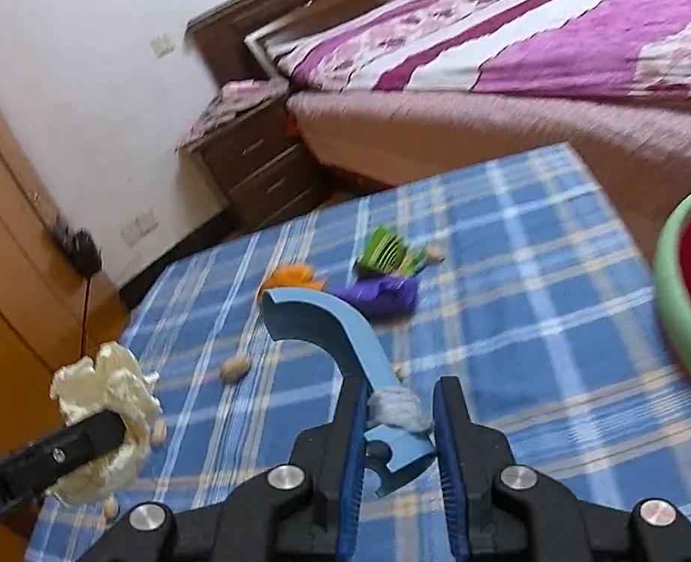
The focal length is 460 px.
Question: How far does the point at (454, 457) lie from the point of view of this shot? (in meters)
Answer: approximately 0.085 meters

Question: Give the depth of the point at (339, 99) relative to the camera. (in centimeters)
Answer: approximately 151.8 centimeters

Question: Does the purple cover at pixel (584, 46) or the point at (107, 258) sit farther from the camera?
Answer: the point at (107, 258)

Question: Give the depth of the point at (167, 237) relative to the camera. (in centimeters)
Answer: approximately 207.1 centimeters

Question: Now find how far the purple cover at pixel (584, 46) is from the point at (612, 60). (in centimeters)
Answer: approximately 10.6 centimeters

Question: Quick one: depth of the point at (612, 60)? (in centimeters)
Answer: approximately 67.5 centimeters

